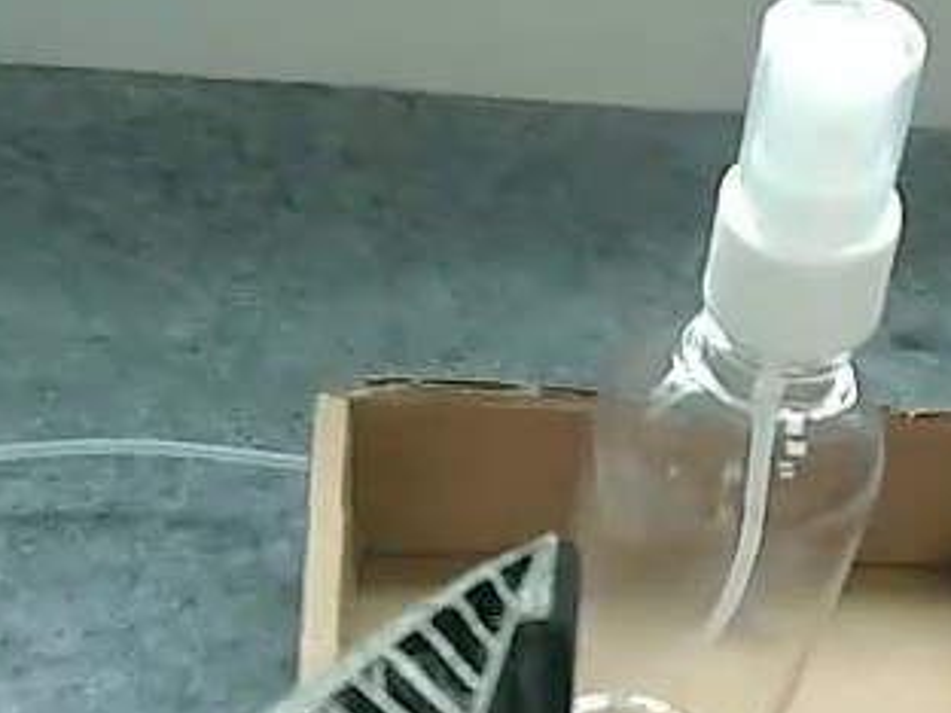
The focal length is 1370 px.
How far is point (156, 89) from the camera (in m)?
0.40
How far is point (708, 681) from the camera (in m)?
0.20
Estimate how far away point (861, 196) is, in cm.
15.6
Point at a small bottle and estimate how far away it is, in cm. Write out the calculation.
Position in the image: (730, 476)
Edge pixels: (608, 393), (880, 484)
Apparent size = √((880 − 608)² + (484 − 393)²) = 287 px
True size ≈ 4.0 cm
Depth = focal length × true size / apparent size = 1370 × 4.0 / 287 = 19.1 cm
